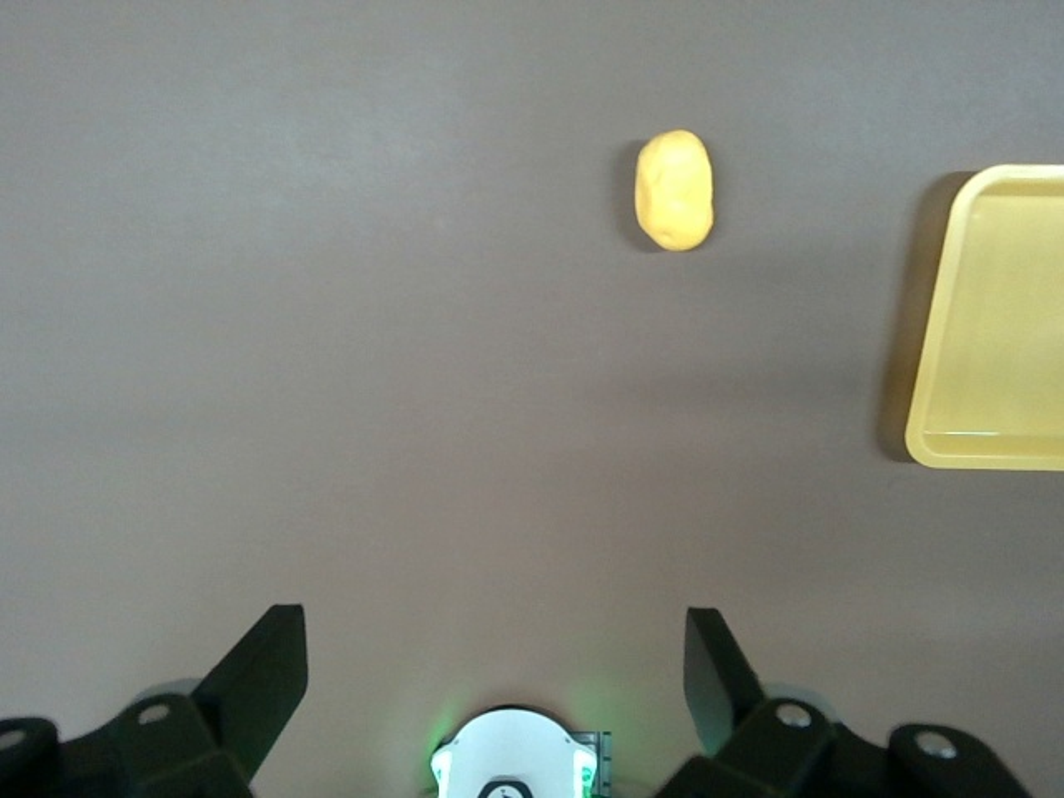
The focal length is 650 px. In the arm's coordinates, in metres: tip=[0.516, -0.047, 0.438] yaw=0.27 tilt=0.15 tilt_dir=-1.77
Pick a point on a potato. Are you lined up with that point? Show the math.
Potato: pixel (677, 192)
Spot straight below the gripper: (558, 367)
Error right in the image ≈ 0.094 m
Error up in the image ≈ 0.146 m
Image right, in the arm's axes = (cos(yaw), sin(yaw)) = (cos(0.27), sin(0.27)) = (0.964, 0.267)
Image up, in the arm's axes = (-sin(yaw), cos(yaw)) = (-0.267, 0.964)
Move = error right * image right + error up * image up = 0.094 * (0.964, 0.267) + 0.146 * (-0.267, 0.964) = (0.052, 0.166) m
New position = tip + move = (0.516, -0.047) + (0.052, 0.166) = (0.568, 0.119) m
Distance to move = sqrt(0.052^2 + 0.166^2) = 0.174 m
Lined up (within 0.02 m)? 0.174 >= 0.02, so no
